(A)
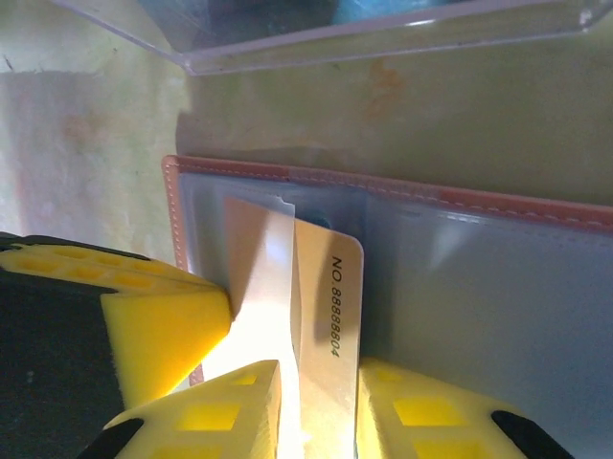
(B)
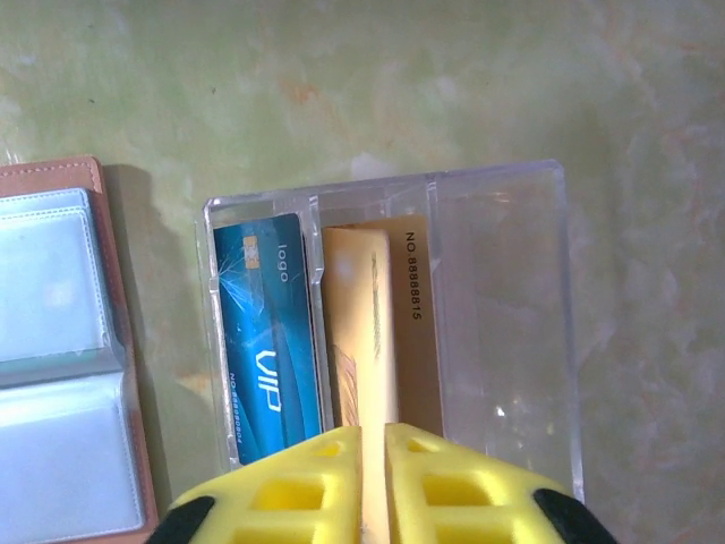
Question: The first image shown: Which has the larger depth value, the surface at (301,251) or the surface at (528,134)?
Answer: surface at (301,251)

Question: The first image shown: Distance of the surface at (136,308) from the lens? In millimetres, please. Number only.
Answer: 93

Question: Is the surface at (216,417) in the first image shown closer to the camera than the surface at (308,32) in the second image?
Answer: Yep

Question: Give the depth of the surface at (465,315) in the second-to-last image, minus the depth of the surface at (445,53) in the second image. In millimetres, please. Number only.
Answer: -92

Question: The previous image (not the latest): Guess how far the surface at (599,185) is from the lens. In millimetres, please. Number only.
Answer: 63

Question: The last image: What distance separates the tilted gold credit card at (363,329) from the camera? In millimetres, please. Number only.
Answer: 118

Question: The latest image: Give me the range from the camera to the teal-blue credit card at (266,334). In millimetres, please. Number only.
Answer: 146

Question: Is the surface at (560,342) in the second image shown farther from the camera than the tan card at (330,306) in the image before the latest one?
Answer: Yep

